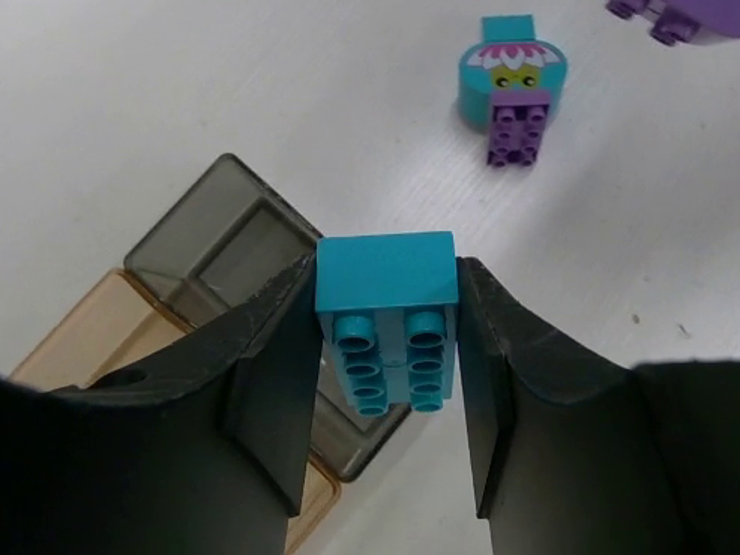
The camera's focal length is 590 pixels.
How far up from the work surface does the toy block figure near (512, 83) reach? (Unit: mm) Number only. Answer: 60
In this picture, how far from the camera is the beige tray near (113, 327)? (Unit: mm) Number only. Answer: 319
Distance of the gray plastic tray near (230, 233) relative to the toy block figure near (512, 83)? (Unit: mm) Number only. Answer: 191
